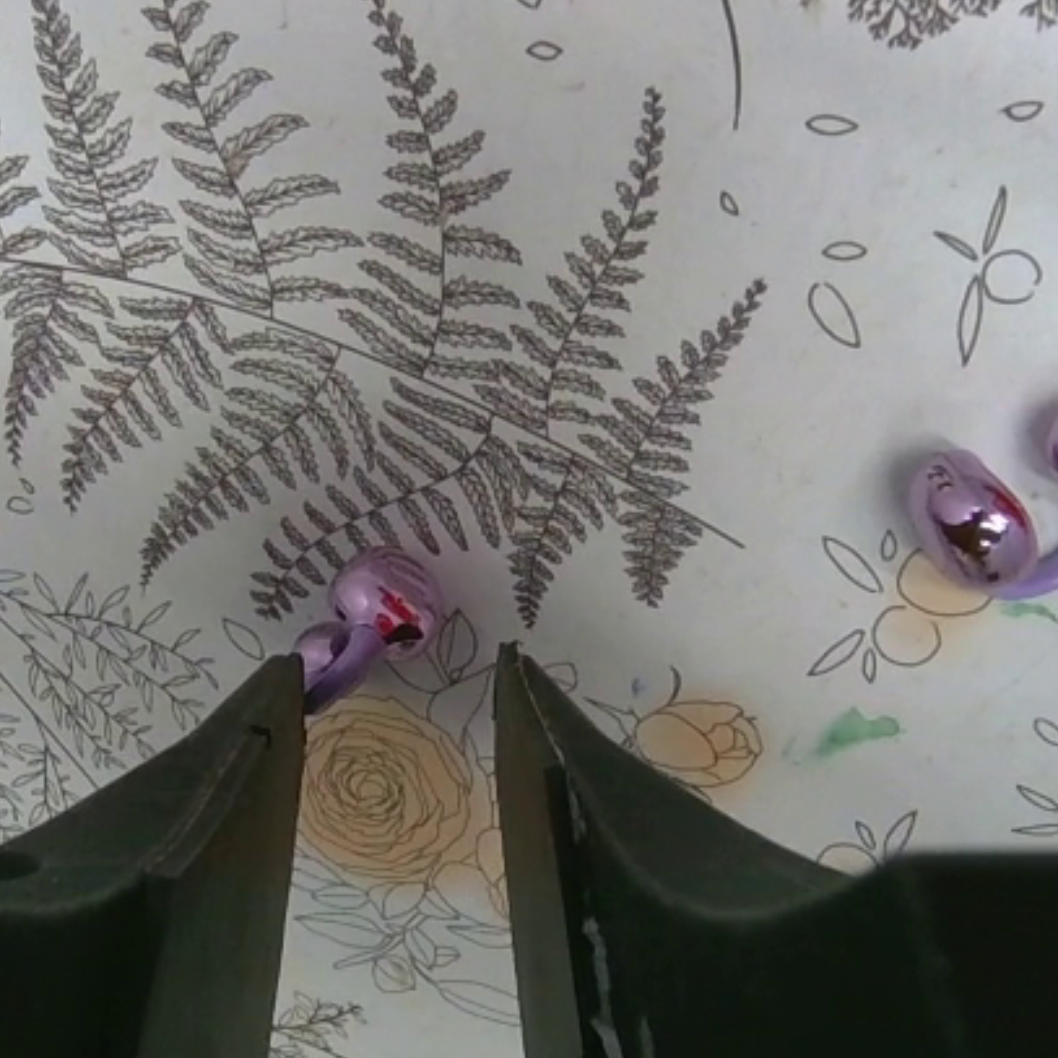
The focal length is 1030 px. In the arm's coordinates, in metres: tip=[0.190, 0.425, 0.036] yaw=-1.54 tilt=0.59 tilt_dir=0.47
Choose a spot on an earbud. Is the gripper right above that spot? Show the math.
Earbud: pixel (976, 536)
Spot straight below the gripper: (427, 637)
Gap right in the picture ≈ 0.073 m
Gap up in the picture ≈ 0.027 m
Picture right, in the arm's axes = (cos(yaw), sin(yaw)) = (cos(-1.54), sin(-1.54)) = (0.031, -1.000)
Picture up, in the arm's axes = (-sin(yaw), cos(yaw)) = (1.000, 0.031)
Move = gap right × picture right + gap up × picture up = 0.073 × (0.031, -1.000) + 0.027 × (1.000, 0.031) = (0.029, -0.072) m
Target = tip + move = (0.190, 0.425) + (0.029, -0.072) = (0.219, 0.353) m
Distance to move = √(0.029² + (-0.072)²) = 0.078 m
Lined up (within 0.02 m)? 0.078 ≥ 0.02, so no
